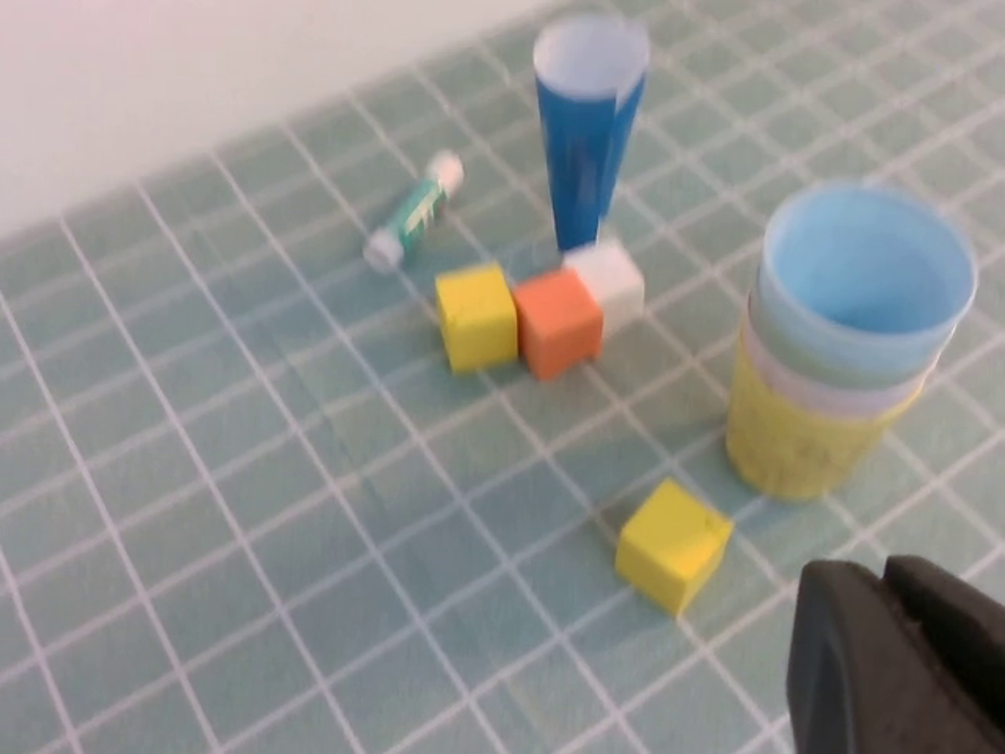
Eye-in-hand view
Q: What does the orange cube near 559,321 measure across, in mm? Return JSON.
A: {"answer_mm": 44}
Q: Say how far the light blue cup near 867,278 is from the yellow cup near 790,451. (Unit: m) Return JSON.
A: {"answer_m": 0.08}
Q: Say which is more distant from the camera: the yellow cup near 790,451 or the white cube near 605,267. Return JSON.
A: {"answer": "white cube"}
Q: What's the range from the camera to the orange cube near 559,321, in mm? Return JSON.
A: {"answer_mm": 472}
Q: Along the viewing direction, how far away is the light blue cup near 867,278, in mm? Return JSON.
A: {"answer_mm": 399}
